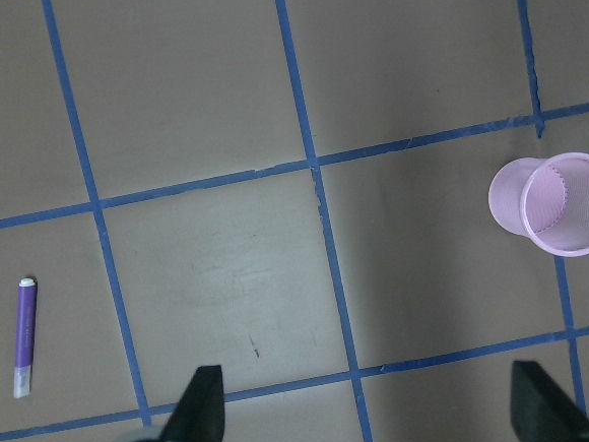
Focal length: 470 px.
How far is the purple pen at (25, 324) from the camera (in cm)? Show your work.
Real size ~ 13.6 cm
Edge pixels: (21, 397), (28, 279)
Size in pixels = sqrt((28 - 21)**2 + (397 - 279)**2) = 118 px
Depth = focal length * real size / size in pixels = 470 * 13.6 / 118 = 54.2 cm
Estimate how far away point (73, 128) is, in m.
0.503
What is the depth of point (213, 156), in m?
0.504
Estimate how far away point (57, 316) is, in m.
0.523
